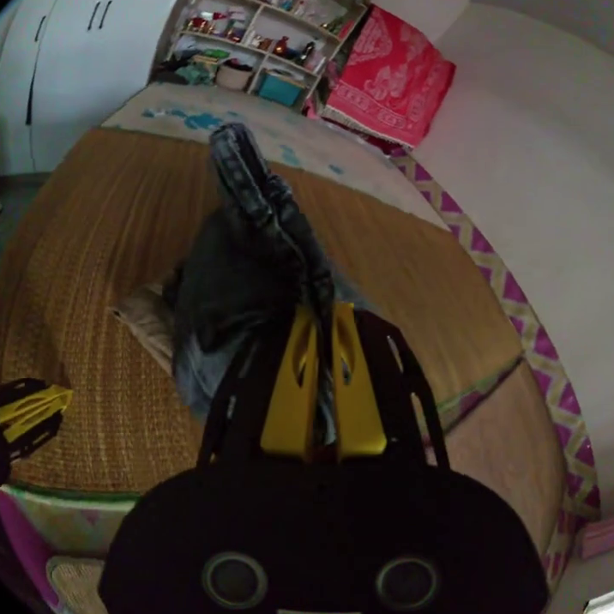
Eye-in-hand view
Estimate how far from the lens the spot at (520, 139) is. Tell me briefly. 106.0 cm, roughly.
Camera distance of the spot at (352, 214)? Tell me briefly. 94.9 cm from the camera.
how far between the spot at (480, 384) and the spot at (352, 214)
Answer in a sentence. It's about 84.8 cm.
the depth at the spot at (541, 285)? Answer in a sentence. Its depth is about 112.0 cm.
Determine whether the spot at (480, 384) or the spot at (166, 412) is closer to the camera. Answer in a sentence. The spot at (166, 412) is nearer the lens.
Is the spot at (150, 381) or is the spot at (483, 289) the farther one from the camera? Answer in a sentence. I'd go with the spot at (483, 289).
